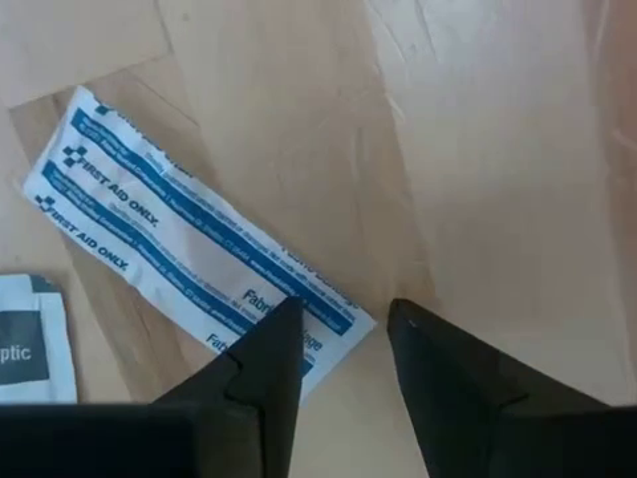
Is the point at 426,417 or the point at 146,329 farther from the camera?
the point at 146,329

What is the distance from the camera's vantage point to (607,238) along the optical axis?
0.099 m

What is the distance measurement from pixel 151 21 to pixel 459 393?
0.093m

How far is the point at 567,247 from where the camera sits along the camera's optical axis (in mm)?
100

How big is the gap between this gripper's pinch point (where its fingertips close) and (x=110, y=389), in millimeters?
65

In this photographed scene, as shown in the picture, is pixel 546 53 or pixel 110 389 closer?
pixel 546 53

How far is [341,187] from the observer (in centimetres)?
9.7

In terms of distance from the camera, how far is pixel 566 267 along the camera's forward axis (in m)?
0.101

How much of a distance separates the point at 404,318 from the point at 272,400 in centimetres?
4.2

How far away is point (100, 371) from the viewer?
0.357 ft

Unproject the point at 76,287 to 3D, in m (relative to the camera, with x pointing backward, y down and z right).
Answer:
(-0.103, 0.012, -0.059)

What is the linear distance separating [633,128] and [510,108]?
2.7cm

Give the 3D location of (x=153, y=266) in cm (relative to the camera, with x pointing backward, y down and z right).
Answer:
(-10.2, 0.7, -4.0)

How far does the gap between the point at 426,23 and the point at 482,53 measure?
13mm

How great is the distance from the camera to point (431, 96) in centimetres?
9.2

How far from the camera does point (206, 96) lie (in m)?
0.093

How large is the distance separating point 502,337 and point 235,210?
71 mm

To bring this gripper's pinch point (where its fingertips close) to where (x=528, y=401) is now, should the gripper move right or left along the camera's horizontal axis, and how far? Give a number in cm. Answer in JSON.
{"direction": "right", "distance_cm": 2.1}

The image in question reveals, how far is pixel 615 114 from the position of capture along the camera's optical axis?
93 mm

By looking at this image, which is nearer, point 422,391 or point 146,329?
point 422,391

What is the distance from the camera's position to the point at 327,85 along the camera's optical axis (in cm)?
9.2

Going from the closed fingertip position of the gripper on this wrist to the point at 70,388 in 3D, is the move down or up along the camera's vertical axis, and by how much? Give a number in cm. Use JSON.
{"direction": "down", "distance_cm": 2.0}

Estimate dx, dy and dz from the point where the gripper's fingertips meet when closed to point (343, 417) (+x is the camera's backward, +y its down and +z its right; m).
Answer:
(-0.002, 0.027, -0.002)

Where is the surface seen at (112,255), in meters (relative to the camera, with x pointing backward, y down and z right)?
(-0.101, 0.004, -0.049)

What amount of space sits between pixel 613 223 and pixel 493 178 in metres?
0.030
